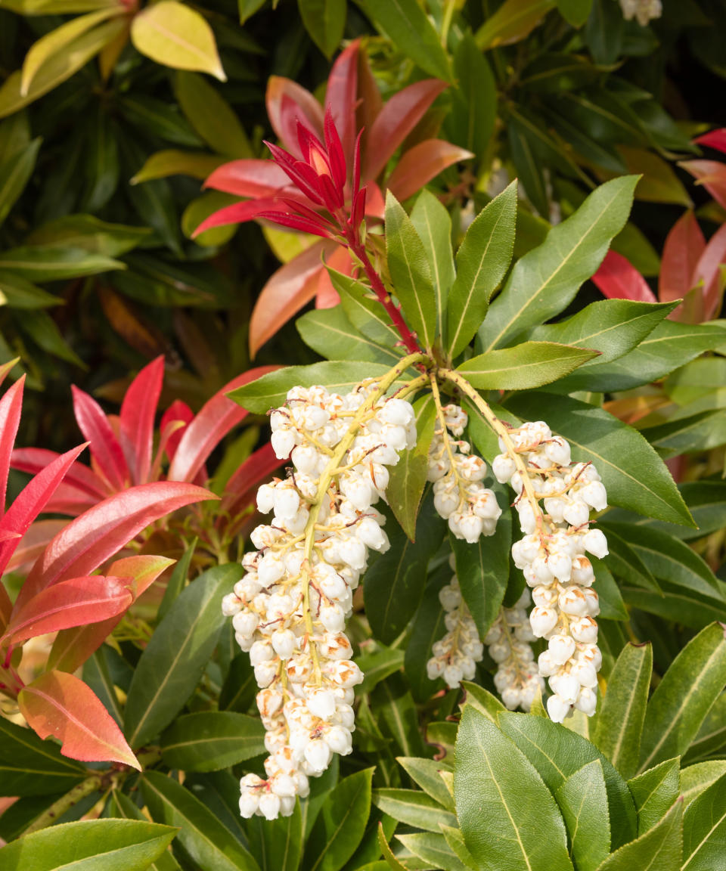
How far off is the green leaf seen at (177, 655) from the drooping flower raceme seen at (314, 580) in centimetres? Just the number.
8.5
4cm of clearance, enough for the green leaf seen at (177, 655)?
Yes
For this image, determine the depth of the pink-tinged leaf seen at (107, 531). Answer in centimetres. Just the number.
30.0
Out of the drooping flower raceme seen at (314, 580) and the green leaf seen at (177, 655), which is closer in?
drooping flower raceme
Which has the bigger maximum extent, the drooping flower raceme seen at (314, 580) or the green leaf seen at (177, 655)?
drooping flower raceme
